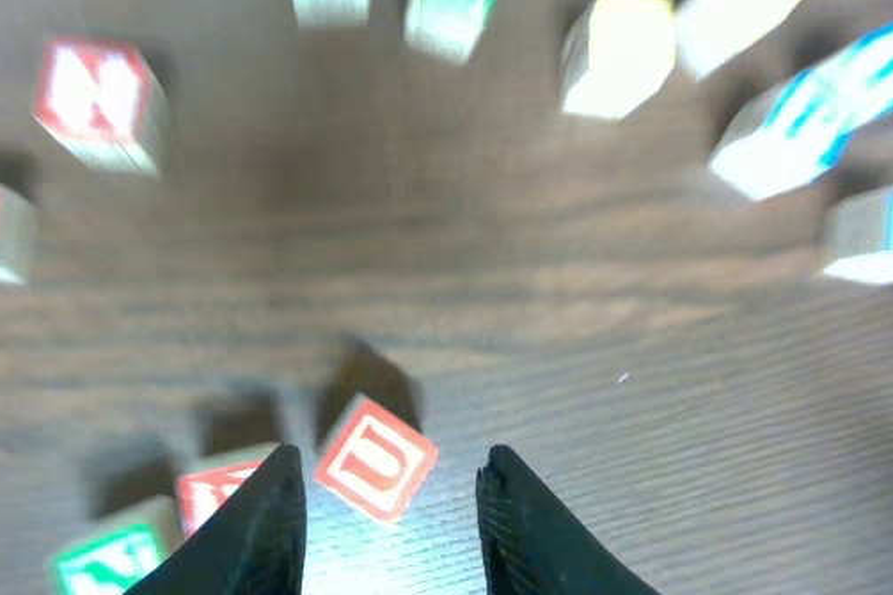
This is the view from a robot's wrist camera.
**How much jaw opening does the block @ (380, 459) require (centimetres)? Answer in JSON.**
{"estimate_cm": 3.3}

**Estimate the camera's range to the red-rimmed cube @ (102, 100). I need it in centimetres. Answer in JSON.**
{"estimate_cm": 18.6}

